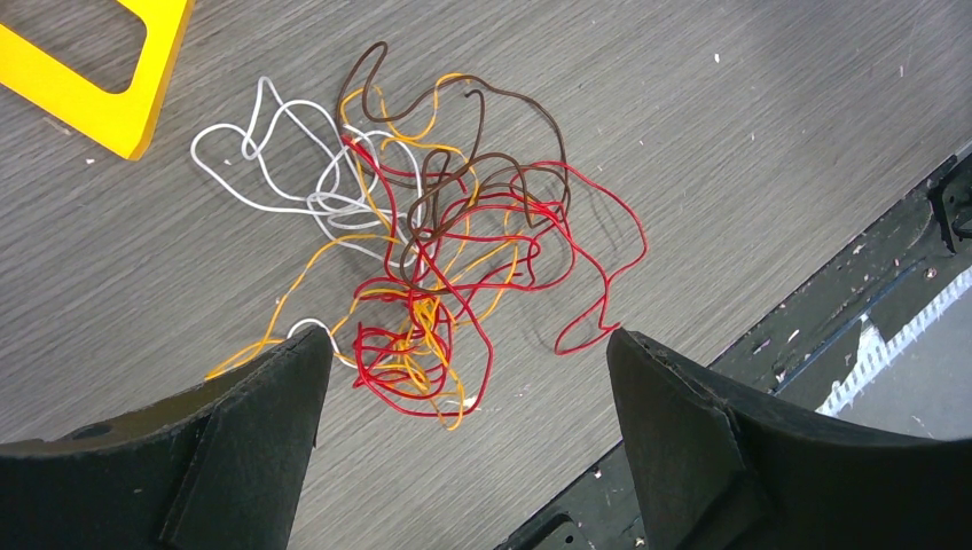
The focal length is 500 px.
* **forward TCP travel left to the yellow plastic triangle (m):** 0.105
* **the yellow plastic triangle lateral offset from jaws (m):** left 0.156
